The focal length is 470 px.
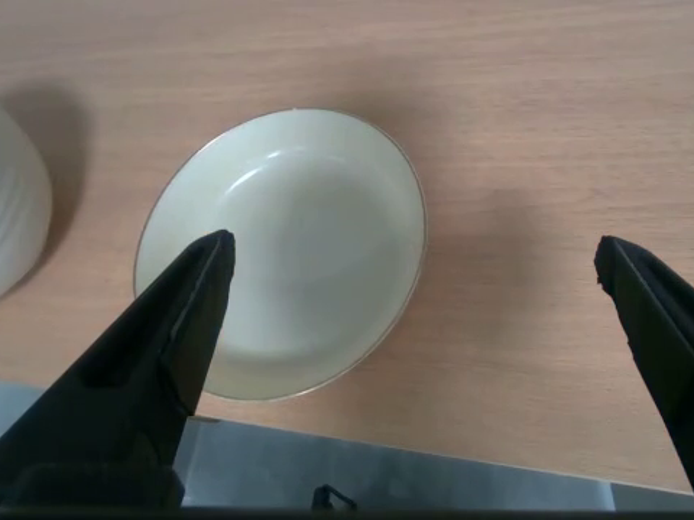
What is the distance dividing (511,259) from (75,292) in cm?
23.4

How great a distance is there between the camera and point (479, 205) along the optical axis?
0.217m

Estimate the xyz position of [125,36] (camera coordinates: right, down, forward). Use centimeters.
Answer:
(-14.8, -15.0, 32.8)

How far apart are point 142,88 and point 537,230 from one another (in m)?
0.255

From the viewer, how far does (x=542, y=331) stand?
7.58 inches

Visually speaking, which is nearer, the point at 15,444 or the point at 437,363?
the point at 15,444

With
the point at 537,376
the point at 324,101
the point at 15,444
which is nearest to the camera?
the point at 15,444

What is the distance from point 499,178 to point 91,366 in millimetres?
185

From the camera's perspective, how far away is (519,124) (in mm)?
222

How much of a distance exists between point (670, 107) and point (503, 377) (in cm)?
14.3

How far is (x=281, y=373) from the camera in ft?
0.697

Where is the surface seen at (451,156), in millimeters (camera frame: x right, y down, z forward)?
(51, -50, 228)

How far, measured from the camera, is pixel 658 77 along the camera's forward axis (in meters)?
0.208

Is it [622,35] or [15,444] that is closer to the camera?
[15,444]

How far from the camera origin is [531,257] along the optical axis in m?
0.203

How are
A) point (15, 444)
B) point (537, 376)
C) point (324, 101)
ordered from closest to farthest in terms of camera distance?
point (15, 444), point (537, 376), point (324, 101)

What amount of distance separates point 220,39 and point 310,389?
227mm

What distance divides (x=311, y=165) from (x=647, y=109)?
162mm

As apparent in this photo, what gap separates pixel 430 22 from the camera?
10.05 inches

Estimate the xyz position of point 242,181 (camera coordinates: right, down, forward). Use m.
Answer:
(-0.054, -0.041, 0.254)

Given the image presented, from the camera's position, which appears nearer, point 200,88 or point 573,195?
point 573,195

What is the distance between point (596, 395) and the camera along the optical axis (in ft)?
0.590

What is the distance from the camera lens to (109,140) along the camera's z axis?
11.95 inches
